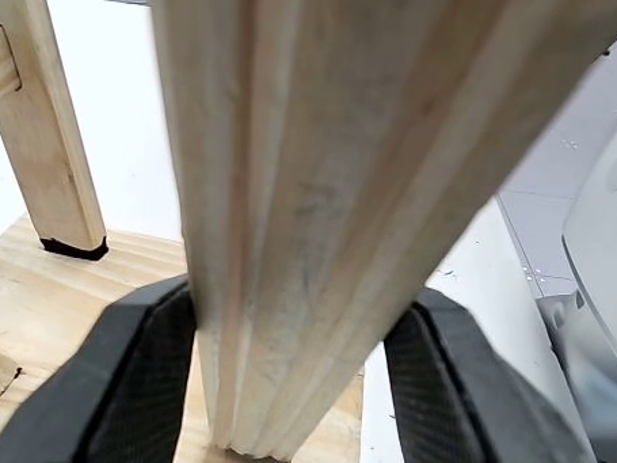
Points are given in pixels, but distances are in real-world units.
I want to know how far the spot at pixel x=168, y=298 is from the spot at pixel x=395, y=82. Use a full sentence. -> The direct distance between the spot at pixel x=168, y=298 and the spot at pixel x=395, y=82 works out to 5.6 centimetres.
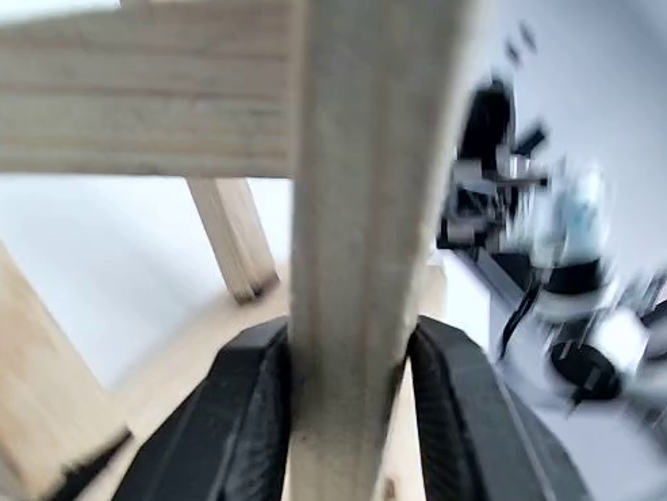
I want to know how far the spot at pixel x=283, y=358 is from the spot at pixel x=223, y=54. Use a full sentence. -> The direct distance between the spot at pixel x=283, y=358 and the spot at pixel x=223, y=54 works out to 5.4 centimetres.
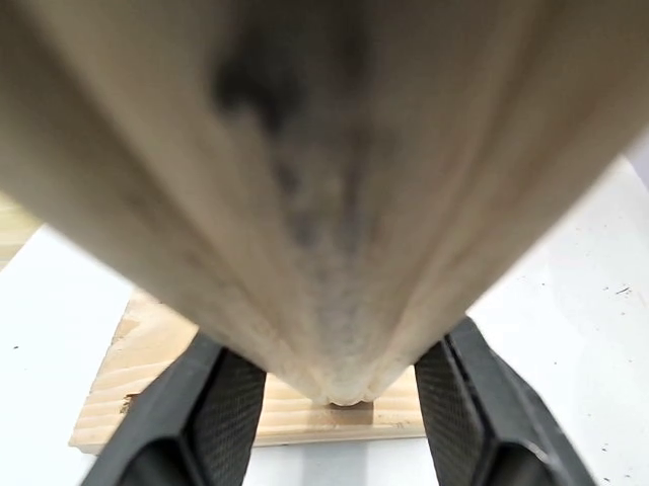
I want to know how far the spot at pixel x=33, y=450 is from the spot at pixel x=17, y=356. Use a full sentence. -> The direct distance between the spot at pixel x=33, y=450 and the spot at pixel x=17, y=356 works out to 8.8 centimetres.
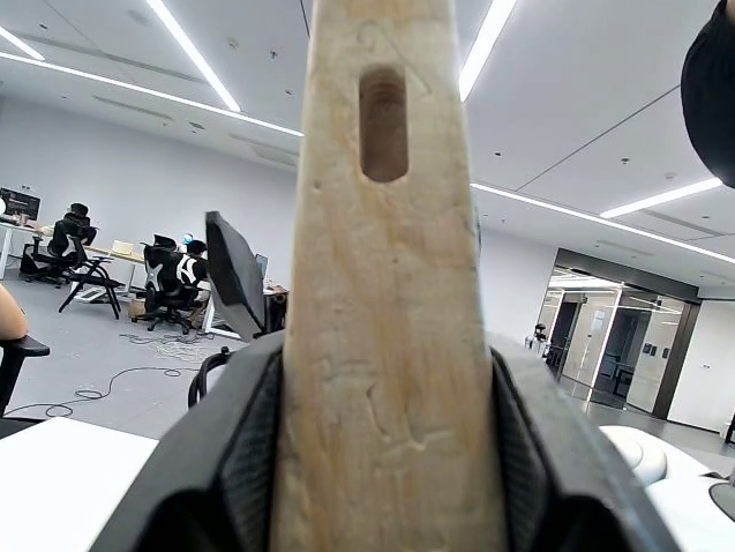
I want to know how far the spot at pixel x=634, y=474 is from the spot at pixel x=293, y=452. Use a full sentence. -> The direct distance between the spot at pixel x=634, y=474 and the spot at pixel x=293, y=452 works out to 5.7 centimetres.
